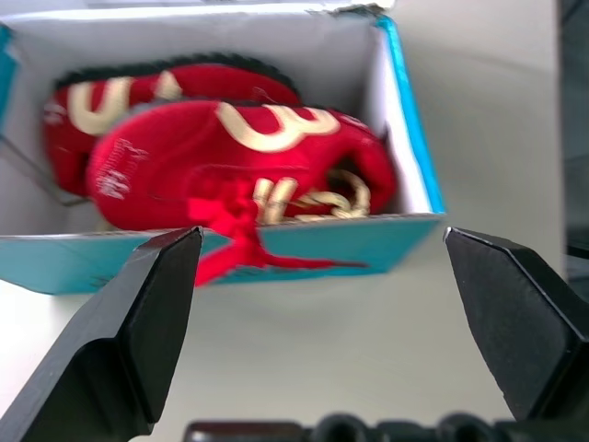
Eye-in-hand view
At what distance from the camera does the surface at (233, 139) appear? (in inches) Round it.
8
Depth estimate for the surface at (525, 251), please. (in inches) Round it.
3
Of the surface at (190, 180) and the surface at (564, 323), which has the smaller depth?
surface at (564, 323)
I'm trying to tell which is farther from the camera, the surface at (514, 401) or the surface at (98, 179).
surface at (98, 179)
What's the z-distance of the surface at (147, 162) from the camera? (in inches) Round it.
7
